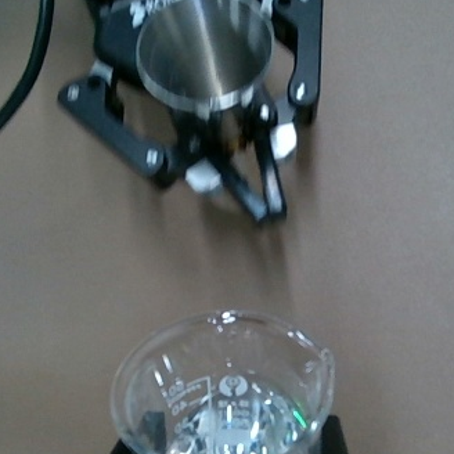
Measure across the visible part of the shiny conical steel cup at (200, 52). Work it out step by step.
True size ≈ 5.0 cm
Edge pixels: (137, 70), (272, 33)
Size in pixels = √((272 - 137)² + (70 - 33)²) = 140 px
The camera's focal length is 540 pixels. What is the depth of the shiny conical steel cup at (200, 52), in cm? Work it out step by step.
Depth = focal length × true size / size in pixels = 540 × 5.0 / 140 = 19.3 cm
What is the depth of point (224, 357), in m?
0.161
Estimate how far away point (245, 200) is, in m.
0.224
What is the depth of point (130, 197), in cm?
34.8
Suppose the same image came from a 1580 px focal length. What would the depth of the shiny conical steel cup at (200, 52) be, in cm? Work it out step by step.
Depth = focal length × true size / size in pixels = 1580 × 5.0 / 140 = 56.4 cm
